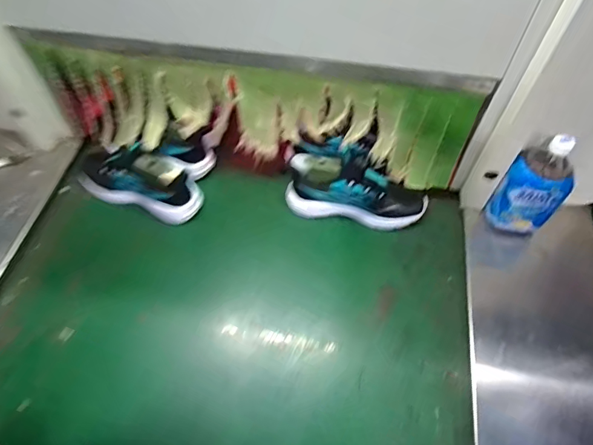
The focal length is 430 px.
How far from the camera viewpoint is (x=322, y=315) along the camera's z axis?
73.9 cm

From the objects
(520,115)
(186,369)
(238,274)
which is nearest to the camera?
(520,115)

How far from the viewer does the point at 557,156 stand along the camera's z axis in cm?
64.5

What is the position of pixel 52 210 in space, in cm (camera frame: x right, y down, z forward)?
(-46.7, -2.3, 82.2)

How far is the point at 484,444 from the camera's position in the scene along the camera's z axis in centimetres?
59.3

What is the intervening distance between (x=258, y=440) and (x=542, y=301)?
1.681 feet

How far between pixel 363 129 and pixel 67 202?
57.6 centimetres

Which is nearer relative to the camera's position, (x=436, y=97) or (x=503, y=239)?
(x=436, y=97)

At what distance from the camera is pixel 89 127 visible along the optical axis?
0.878 m

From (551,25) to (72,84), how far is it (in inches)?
30.26

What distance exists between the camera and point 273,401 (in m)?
0.658

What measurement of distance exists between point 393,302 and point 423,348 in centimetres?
9.2

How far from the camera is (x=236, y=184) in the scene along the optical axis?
87.8 centimetres

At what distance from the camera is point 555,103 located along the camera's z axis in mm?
604

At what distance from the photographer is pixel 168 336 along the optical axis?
2.352ft

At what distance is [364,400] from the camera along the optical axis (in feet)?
2.163

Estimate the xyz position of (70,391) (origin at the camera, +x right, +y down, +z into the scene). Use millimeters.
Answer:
(-353, 264, 669)

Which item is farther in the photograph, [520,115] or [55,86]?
[55,86]

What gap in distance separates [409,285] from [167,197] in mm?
470

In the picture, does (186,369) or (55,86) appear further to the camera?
(55,86)

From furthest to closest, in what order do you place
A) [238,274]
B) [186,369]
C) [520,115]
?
1. [238,274]
2. [186,369]
3. [520,115]

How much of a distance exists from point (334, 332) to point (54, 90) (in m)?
0.678

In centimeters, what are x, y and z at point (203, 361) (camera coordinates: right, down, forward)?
(-15.0, 22.4, 69.2)
